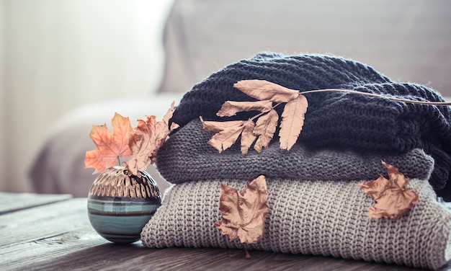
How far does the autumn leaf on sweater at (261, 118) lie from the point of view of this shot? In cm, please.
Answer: Approximately 103.2 cm.
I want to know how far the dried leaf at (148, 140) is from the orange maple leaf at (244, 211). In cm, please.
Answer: I get 16.4 cm.
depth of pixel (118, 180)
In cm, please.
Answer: That's 105.4 cm.
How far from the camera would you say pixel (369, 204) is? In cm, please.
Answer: The depth is 97.2 cm.
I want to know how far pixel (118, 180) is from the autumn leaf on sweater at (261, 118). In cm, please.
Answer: It comes to 20.1 cm.
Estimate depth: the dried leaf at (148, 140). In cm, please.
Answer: Approximately 106.5 cm.
